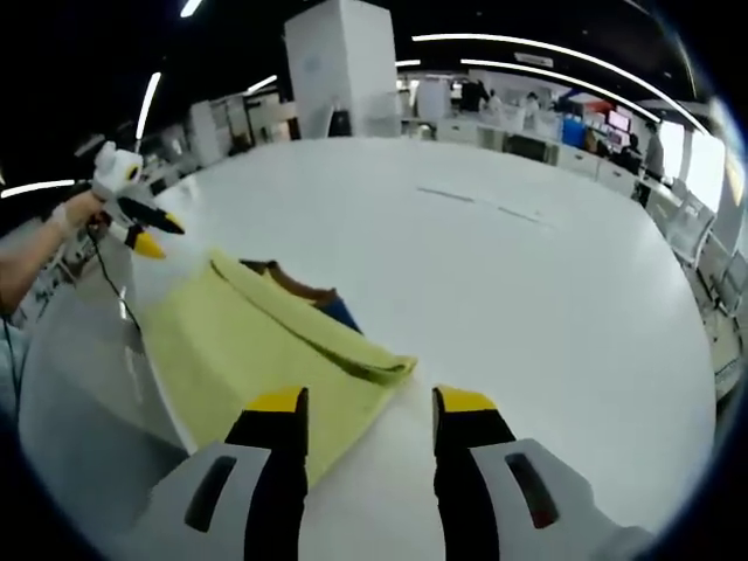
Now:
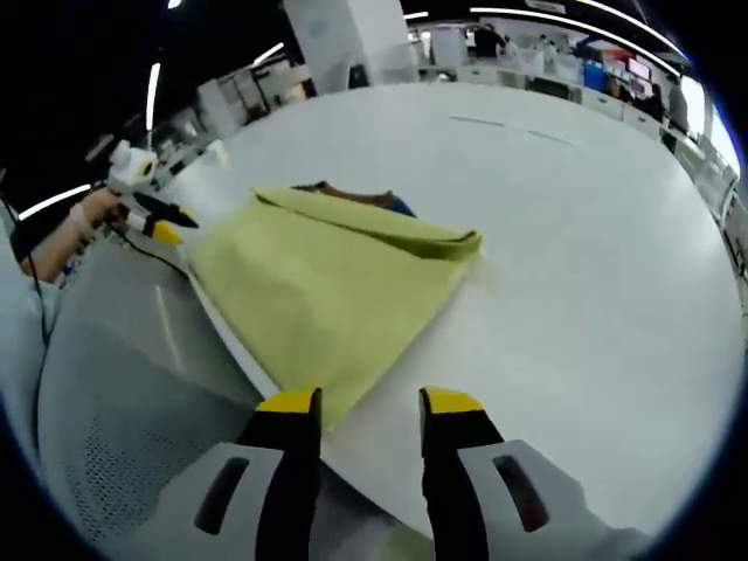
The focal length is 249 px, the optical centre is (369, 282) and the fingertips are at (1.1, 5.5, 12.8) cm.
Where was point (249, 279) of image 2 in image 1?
[191, 362]
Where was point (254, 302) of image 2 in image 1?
[193, 392]
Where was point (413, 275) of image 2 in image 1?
[342, 393]
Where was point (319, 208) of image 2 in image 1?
[265, 297]
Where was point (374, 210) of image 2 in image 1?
[316, 314]
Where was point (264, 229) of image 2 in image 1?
[211, 307]
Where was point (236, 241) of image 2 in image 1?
[184, 314]
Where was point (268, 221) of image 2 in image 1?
[216, 297]
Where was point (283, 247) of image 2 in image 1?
[225, 335]
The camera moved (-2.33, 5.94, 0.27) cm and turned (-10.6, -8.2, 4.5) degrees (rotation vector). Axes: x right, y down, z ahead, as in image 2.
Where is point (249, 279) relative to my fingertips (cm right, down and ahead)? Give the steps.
In image 1: (191, 362)
Lens distortion: too large to triangulate
Estimated depth ≈ 22.4 cm
Right of the camera ≈ -11.8 cm
Down from the camera ≈ -0.2 cm
From the fingertips = (right, down, depth) - fingertips = (-11.8, -0.2, 22.4) - (1.1, 5.5, 12.8) = (-12.9, -5.7, 9.6) cm
If I closed now, would that point be between the fingertips? no
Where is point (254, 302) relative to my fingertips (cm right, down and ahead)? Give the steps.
In image 1: (193, 392)
Lens distortion: too large to triangulate
Estimated depth ≈ 20.3 cm
Right of the camera ≈ -10.2 cm
Down from the camera ≈ 1.8 cm
From the fingertips = (right, down, depth) - fingertips = (-10.2, 1.8, 20.3) - (1.1, 5.5, 12.8) = (-11.3, -3.7, 7.5) cm
If I closed now, would that point be between the fingertips? no
